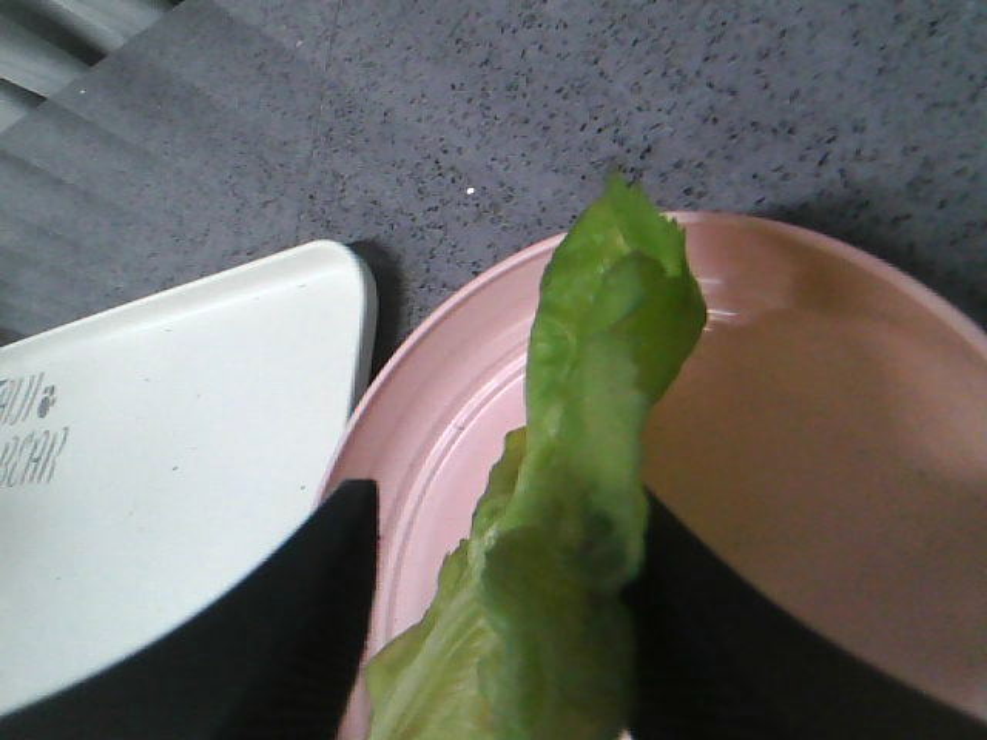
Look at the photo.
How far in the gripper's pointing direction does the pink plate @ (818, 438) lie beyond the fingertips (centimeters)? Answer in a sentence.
Depth-wise, along the approach, the pink plate @ (818, 438) lies in front of the fingers by 4.7 centimeters.
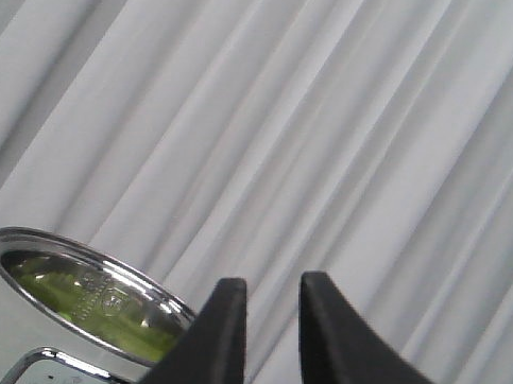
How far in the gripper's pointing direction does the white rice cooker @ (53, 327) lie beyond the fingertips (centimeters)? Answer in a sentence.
Depth-wise, along the approach, the white rice cooker @ (53, 327) lies in front of the fingers by 20.5 centimeters.
